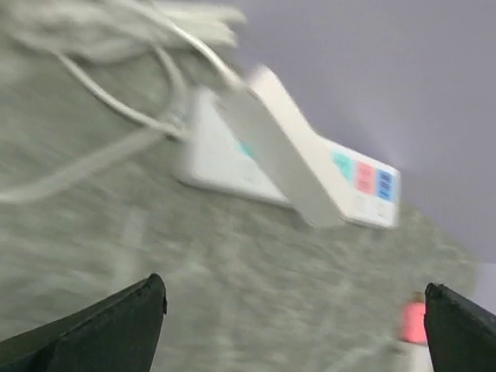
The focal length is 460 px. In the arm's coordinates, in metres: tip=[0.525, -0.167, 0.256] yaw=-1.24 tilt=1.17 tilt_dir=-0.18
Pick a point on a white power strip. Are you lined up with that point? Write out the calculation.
White power strip: pixel (290, 159)
Where the gripper would land if it went straight down: (40, 271)
Error right in the picture ~ 0.169 m
Error up in the picture ~ 0.095 m
Picture right, in the arm's axes = (cos(yaw), sin(yaw)) = (cos(-1.24), sin(-1.24)) = (0.325, -0.946)
Picture up, in the arm's axes = (-sin(yaw), cos(yaw)) = (0.946, 0.325)
Move = error right * picture right + error up * picture up = 0.169 * (0.325, -0.946) + 0.095 * (0.946, 0.325) = (0.145, -0.129) m
Target = tip + move = (0.525, -0.167) + (0.145, -0.129) = (0.670, -0.296) m
Distance to move = sqrt(0.145**2 + (-0.129)**2) = 0.194 m
Lined up (within 0.02 m)? 0.194 >= 0.02, so no
